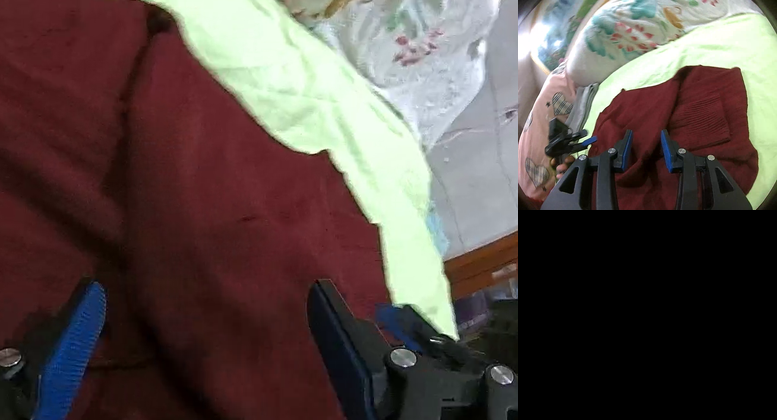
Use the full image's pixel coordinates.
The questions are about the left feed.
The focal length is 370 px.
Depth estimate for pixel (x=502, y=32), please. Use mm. 910
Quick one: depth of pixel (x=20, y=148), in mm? 125
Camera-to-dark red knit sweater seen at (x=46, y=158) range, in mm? 139
